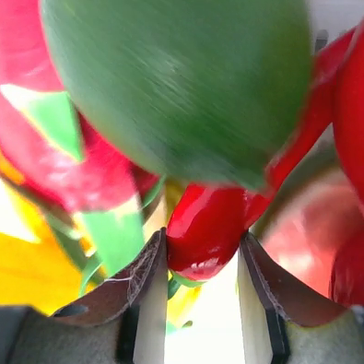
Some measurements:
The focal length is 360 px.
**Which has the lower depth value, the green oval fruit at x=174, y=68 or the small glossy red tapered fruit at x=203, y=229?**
the green oval fruit

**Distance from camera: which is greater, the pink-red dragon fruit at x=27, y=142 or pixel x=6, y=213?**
pixel x=6, y=213

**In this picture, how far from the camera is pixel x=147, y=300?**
8.0 centimetres

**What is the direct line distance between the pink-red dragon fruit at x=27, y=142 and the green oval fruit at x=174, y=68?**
8.2 centimetres

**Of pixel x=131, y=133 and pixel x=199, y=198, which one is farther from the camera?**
pixel x=199, y=198

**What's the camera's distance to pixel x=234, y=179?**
10.5 centimetres

